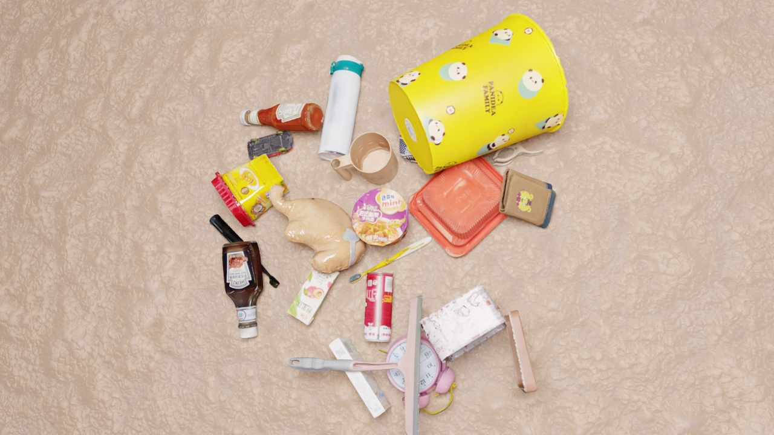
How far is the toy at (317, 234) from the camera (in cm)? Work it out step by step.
Endpoints: (275, 185), (349, 268)
Actual span ≈ 22.2 cm
Span in the image = √((349 − 275)² + (268 − 185)²) = 111 px
Focal length ≈ 550 px
Distance from the camera = focal length × actual span / span in the image = 550 × 22.2 / 111 = 110.0 cm
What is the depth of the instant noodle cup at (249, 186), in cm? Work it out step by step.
Endpoints: (215, 172), (253, 225)
Actual span ≈ 13.5 cm
Span in the image = √((253 − 215)² + (225 − 172)²) = 65 px
Distance from the camera = focal length × actual span / span in the image = 550 × 13.5 / 65 = 114.2 cm
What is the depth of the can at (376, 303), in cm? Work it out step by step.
Endpoints: (379, 272), (377, 342)
Actual span ≈ 13.6 cm
Span in the image = √((379 − 377)² + (342 − 272)²) = 70 px
Distance from the camera = focal length × actual span / span in the image = 550 × 13.6 / 70 = 106.9 cm
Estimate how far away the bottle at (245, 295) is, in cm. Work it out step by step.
Endpoints: (239, 241), (250, 338)
Actual span ≈ 19.9 cm
Span in the image = √((250 − 239)² + (338 − 241)²) = 98 px
Distance from the camera = focal length × actual span / span in the image = 550 × 19.9 / 98 = 111.7 cm
